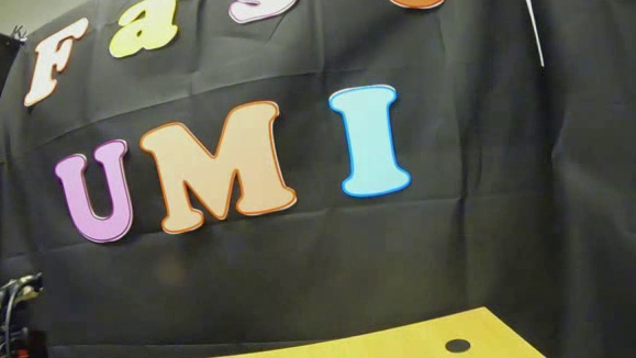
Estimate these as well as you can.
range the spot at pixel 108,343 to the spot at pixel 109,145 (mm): 593
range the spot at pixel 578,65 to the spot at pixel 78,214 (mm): 1407
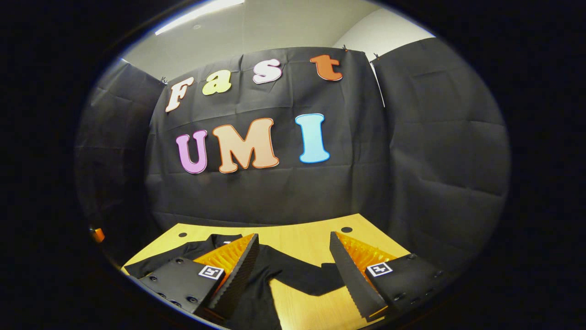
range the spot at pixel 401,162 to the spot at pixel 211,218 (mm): 1272
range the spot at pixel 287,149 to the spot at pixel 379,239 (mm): 699
